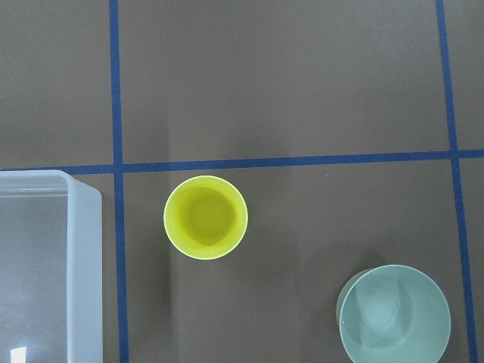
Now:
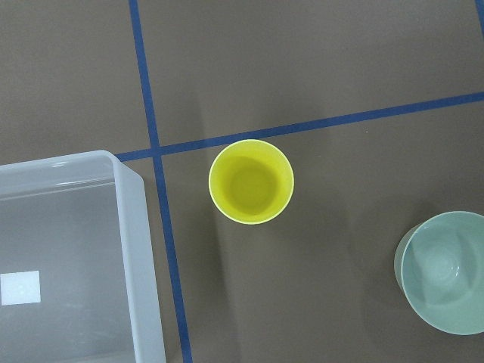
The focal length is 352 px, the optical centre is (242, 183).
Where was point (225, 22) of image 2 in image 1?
[204, 49]
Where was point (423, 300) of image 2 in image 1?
[358, 343]
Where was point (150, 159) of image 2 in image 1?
[112, 175]
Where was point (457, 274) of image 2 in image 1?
[394, 320]
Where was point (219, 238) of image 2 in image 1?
[171, 262]
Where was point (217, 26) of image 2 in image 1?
[195, 52]
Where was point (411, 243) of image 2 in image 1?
[355, 287]
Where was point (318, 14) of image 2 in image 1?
[295, 55]
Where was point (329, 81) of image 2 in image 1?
[297, 121]
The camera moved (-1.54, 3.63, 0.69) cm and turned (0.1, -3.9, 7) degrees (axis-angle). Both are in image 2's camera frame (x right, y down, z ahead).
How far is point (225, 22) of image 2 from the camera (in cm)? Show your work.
Match in image 1: (204, 49)
Lens distortion: small
Corrected for the turn = (204, 49) rotated by (-0.1, 3.9, -7) degrees = (212, 55)
Parallax in y = 55 − 22 = 33 px
Pixels from centre = 55 − 183 = -128 px
Depth = (focal length × move down − pixels from centre × move ahead) / parallax = (352 × 3.63 − (-128) × 0.69) / 33 = (1277.76 − (-88.32)) / 33 = 1366.08 / 33 = 41.4 cm
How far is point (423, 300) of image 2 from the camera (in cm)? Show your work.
Match in image 1: (358, 343)
Lens distortion: small
Corrected for the turn = (358, 343) rotated by (-0.1, 3.9, -7) degrees = (405, 331)
Parallax in y = 331 − 300 = 31 px
Pixels from centre = 331 − 183 = 148 px
Depth = (focal length × move down − pixels from centre × move ahead) / parallax = (352 × 3.63 − 148 × 0.69) / 31 = (1277.76 − 102.12) / 31 = 1175.64 / 31 = 37.9 cm
